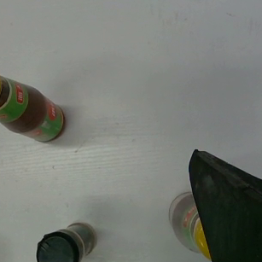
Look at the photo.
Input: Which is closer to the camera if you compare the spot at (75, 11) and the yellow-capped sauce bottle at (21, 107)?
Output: yellow-capped sauce bottle at (21, 107)
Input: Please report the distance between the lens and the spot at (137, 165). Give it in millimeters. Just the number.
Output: 420
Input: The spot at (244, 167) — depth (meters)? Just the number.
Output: 0.412
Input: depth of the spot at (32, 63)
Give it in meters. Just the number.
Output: 0.449
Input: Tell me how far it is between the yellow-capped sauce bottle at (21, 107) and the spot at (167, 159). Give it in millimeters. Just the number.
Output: 192
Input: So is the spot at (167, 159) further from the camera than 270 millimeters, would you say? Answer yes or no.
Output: yes
